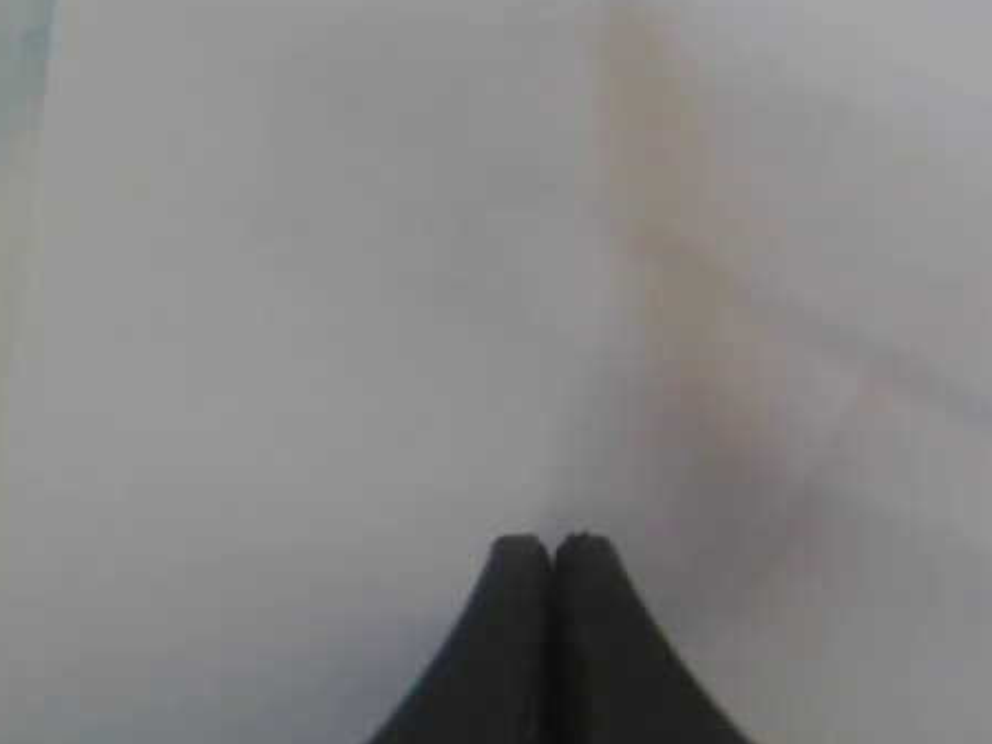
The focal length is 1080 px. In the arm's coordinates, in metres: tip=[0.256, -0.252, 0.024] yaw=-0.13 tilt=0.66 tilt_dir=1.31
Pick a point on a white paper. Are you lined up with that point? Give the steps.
White paper: pixel (796, 261)
Spot straight below the gripper: (537, 622)
Offset right in the image ≈ 0.036 m
Offset up in the image ≈ 0.048 m
Image right, in the arm's axes = (cos(yaw), sin(yaw)) = (cos(-0.13), sin(-0.13)) = (0.992, -0.130)
Image up, in the arm's axes = (-sin(yaw), cos(yaw)) = (0.130, 0.992)
Move = offset right × image right + offset up × image up = 0.036 × (0.992, -0.130) + 0.048 × (0.130, 0.992) = (0.042, 0.043) m
New position = tip + move = (0.256, -0.252) + (0.042, 0.043) = (0.298, -0.209) m
Length of the move = √(0.042² + 0.043²) = 0.060 m
Lined up (within 0.02 m)? 0.060 ≥ 0.02, so no
